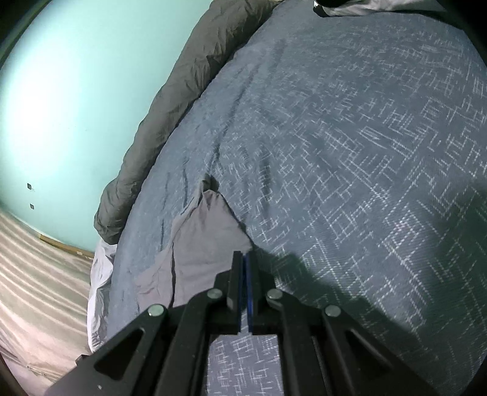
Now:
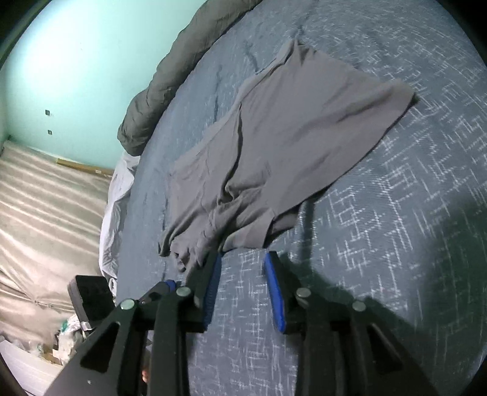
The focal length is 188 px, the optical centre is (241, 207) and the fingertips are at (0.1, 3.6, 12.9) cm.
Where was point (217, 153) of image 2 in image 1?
[162, 283]
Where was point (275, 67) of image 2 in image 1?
[192, 210]
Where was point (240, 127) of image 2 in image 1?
[173, 267]
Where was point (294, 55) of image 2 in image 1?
[203, 200]
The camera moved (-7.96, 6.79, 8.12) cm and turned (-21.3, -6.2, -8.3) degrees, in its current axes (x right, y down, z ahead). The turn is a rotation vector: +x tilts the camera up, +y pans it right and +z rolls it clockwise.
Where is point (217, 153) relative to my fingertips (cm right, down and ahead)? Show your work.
Match in image 1: (162, 283)
Lens distortion: too large to triangulate
Depth ≈ 22.6 cm
Right of the camera ≈ -3.0 cm
Down from the camera ≈ -6.6 cm
From the fingertips = (right, down, depth) − fingertips = (-3.0, -6.6, 22.6) − (0.1, 3.6, 12.9) = (-3.1, -10.2, 9.7) cm
Would the fingertips close on that exact spot? no
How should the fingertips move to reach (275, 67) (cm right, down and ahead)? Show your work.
Match in image 1: (192, 210)
Lens distortion: too large to triangulate
Depth ≈ 17.7 cm
Right of the camera ≈ 4.1 cm
Down from the camera ≈ -16.9 cm
From the fingertips = (right, down, depth) − fingertips = (4.1, -16.9, 17.7) − (0.1, 3.6, 12.9) = (4.0, -20.5, 4.8) cm
Would the fingertips close on that exact spot? no
